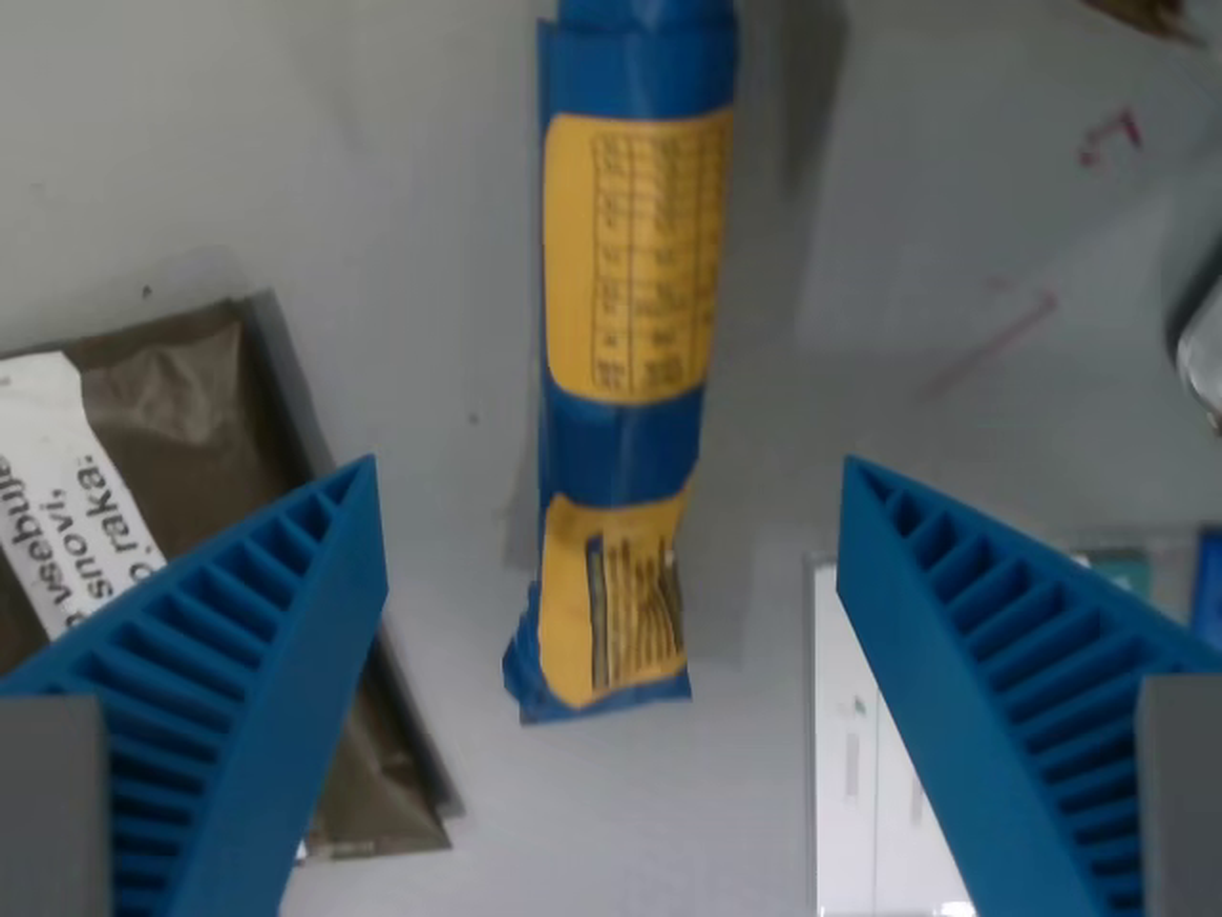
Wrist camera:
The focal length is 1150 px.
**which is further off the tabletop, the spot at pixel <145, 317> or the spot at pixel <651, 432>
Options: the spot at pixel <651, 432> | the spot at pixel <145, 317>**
the spot at pixel <651, 432>

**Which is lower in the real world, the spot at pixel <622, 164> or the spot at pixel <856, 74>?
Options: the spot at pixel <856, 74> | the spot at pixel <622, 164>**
the spot at pixel <856, 74>

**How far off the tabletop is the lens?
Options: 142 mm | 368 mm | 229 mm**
229 mm

